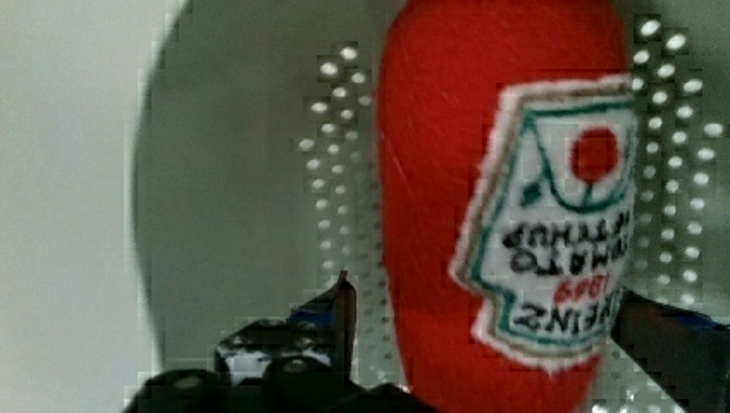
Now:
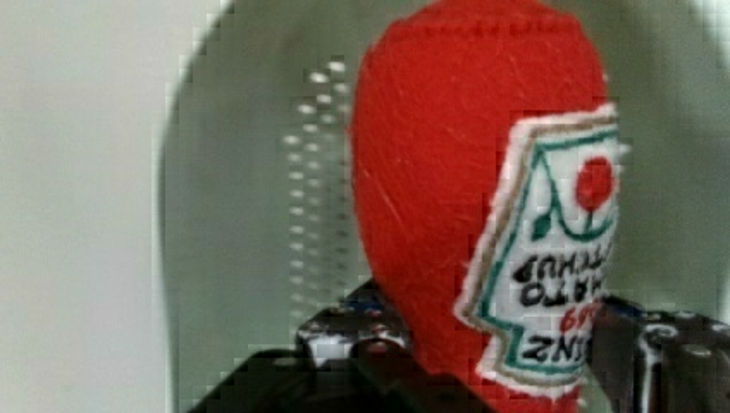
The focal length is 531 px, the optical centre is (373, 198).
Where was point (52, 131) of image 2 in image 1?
out of view
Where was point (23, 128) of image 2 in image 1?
out of view
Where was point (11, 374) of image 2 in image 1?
out of view
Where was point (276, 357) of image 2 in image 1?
on the gripper
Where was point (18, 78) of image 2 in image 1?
out of view
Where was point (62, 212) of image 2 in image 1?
out of view
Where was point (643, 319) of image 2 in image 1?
on the gripper
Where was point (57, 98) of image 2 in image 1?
out of view
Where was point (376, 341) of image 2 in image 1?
on the gripper
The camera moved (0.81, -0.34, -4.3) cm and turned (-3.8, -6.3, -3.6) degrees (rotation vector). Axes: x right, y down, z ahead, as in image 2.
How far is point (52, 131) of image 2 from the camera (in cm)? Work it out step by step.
Same point in image 1: out of view, so can't triangulate
Depth by eye ≈ 19.6 cm
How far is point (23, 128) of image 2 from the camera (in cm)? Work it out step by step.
Same point in image 1: out of view, so can't triangulate
Depth by eye ≈ 19.5 cm
